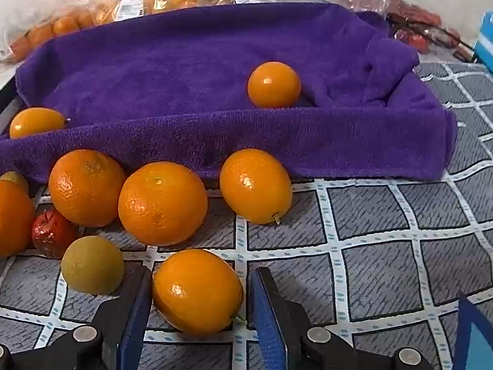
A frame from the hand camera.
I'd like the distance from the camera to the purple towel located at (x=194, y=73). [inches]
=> The purple towel located at (x=194, y=73) sits about 9.6 inches away.
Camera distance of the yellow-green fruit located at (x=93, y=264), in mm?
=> Estimated at 122 millimetres.
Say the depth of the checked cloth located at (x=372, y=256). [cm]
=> The checked cloth located at (x=372, y=256) sits about 12.1 centimetres away.
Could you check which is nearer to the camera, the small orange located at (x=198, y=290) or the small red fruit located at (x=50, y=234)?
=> I'd say the small orange.
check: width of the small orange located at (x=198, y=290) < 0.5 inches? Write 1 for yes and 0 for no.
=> 0
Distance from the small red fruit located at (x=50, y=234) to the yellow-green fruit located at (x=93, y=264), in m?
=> Best guess: 0.036 metres.
